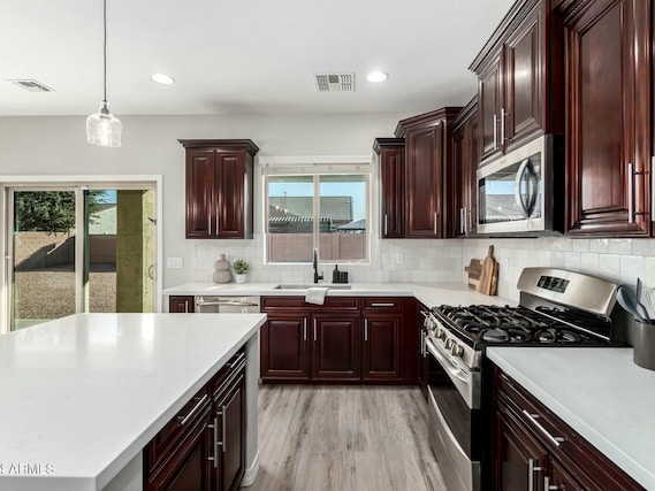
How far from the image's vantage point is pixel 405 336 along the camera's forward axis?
3.37 meters

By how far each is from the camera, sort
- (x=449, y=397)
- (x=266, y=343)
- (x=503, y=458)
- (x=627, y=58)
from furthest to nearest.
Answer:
1. (x=266, y=343)
2. (x=449, y=397)
3. (x=503, y=458)
4. (x=627, y=58)

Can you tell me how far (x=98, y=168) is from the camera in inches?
167

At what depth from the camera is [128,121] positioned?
165 inches

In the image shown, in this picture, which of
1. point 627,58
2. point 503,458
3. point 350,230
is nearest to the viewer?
point 627,58

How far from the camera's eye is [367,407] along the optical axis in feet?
9.90

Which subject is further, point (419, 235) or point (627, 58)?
point (419, 235)

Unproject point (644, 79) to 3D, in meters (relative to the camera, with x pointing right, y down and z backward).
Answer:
(0.98, -0.51, -1.12)

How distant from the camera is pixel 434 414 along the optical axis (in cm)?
225

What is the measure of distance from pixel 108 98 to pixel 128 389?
3.52 metres

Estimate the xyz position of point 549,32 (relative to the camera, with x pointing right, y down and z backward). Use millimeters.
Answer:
(953, -912, -1568)

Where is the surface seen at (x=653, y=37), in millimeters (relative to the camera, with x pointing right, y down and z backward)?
(984, -629, -1093)

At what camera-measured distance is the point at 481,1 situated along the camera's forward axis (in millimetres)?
2163

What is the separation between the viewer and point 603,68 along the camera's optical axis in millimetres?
1317

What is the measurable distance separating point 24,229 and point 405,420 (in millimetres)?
4565

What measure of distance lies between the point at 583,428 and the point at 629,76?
43.4 inches

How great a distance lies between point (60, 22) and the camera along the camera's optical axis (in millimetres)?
2460

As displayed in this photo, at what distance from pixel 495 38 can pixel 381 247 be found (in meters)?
2.39

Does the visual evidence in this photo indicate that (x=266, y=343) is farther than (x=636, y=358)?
Yes

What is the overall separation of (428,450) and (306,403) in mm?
1102

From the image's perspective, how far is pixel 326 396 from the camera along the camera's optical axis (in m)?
3.25

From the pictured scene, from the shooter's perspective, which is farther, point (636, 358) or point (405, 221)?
point (405, 221)

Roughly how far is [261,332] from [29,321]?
288 centimetres
